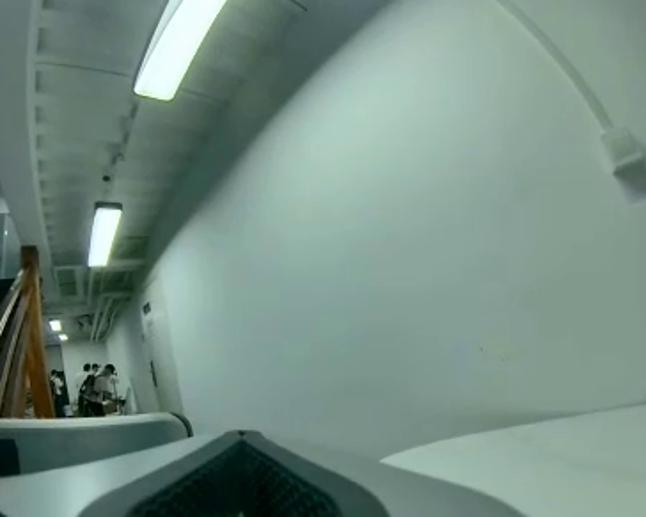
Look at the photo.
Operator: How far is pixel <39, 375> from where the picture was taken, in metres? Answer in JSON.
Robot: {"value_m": 1.210}
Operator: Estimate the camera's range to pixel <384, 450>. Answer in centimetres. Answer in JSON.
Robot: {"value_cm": 85.5}
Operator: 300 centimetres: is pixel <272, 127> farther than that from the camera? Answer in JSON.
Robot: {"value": false}
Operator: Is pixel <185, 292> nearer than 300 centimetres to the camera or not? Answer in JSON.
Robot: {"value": true}
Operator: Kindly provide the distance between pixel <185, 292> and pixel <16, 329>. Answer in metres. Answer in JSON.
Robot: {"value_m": 1.230}
